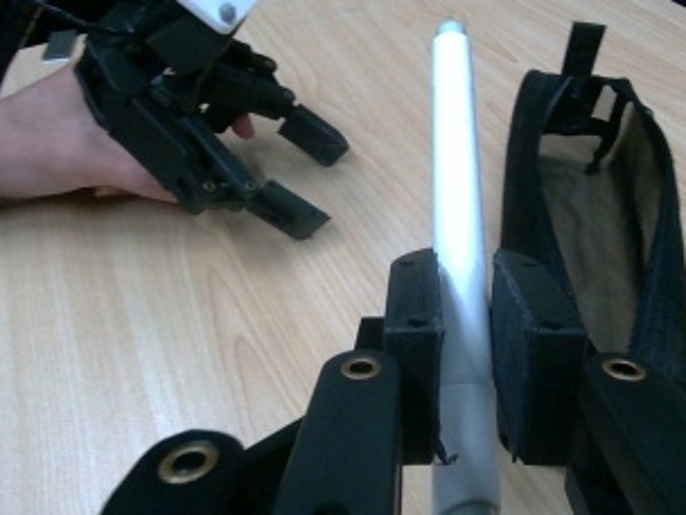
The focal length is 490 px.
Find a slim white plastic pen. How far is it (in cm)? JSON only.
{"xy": [465, 479], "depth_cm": 8.4}
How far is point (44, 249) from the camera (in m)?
0.281
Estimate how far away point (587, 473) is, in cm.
7.4
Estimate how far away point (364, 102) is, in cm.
36.5
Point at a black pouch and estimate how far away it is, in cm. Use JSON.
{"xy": [590, 287], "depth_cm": 26.1}
